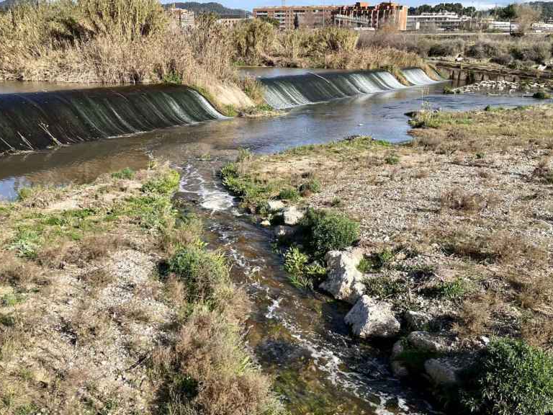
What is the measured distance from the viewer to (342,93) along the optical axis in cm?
3788

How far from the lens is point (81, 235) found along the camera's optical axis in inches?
395

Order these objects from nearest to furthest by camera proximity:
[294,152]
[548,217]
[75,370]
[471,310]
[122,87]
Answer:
[75,370] → [471,310] → [548,217] → [294,152] → [122,87]

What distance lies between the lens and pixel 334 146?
2028cm

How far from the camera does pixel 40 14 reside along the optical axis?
114ft

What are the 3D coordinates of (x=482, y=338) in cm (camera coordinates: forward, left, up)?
(729, -306, -195)

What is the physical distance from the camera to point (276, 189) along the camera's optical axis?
46.6ft

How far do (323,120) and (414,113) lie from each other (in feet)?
19.7

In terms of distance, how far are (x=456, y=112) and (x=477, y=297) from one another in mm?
25122

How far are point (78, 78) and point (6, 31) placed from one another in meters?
10.9

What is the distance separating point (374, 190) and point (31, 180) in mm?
10338

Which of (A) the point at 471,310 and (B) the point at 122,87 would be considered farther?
(B) the point at 122,87

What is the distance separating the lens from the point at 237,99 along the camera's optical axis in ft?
95.1

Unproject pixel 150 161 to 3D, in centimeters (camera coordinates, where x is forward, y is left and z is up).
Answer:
(1706, 445, 161)

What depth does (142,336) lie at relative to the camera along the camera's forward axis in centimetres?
705

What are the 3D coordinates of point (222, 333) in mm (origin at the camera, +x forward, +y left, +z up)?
(6991, 773, -1817)

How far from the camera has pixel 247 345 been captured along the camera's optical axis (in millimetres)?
7528

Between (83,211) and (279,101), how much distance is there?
22338 mm

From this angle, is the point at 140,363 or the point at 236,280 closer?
the point at 140,363

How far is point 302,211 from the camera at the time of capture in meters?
12.4

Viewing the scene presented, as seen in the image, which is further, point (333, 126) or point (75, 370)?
point (333, 126)

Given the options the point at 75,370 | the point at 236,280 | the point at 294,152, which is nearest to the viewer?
the point at 75,370

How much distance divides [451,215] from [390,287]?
406cm
